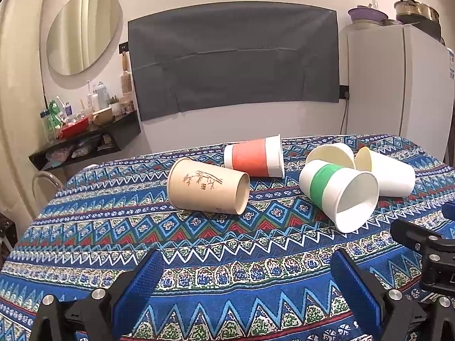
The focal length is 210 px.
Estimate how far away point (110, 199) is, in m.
0.316
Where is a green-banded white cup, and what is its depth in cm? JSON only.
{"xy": [341, 194], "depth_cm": 19.2}
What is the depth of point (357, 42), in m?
0.808
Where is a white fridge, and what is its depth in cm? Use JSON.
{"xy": [398, 88], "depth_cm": 65.1}
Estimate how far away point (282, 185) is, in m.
0.320
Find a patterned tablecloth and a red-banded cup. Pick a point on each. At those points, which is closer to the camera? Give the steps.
Patterned tablecloth: at (213, 276), depth ≈ 18.5 cm
Red-banded cup: at (255, 157), depth ≈ 30.6 cm
Comparison: 18.5 < 30.6
Closer: patterned tablecloth
